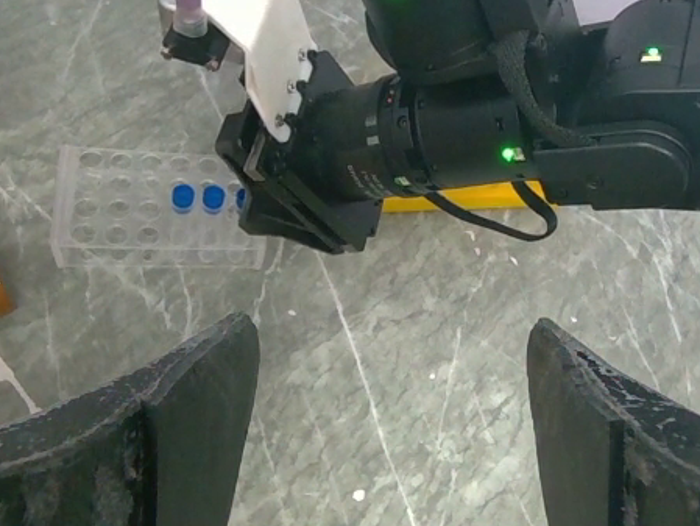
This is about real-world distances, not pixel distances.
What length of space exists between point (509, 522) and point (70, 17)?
516 millimetres

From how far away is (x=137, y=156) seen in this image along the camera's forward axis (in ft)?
1.69

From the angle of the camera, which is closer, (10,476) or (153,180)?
(10,476)

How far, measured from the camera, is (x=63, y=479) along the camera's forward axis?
0.235ft

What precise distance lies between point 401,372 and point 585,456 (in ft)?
1.25

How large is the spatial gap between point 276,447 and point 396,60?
0.27 metres

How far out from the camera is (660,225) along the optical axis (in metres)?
0.60

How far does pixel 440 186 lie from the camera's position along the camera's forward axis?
299mm

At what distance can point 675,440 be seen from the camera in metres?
0.08

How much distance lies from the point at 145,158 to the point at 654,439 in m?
0.49

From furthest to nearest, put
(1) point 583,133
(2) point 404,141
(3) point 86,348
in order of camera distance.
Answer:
(3) point 86,348
(2) point 404,141
(1) point 583,133

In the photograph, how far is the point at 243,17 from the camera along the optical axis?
0.28 metres

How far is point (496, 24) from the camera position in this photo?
233 mm

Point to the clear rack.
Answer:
(127, 206)

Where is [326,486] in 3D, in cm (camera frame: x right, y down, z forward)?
(-1.3, 13.9, 42.6)

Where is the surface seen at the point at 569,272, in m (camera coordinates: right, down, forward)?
(0.185, 0.008, 0.549)

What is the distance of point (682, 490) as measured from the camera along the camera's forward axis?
0.06 metres

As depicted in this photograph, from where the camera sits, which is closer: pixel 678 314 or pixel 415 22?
pixel 415 22
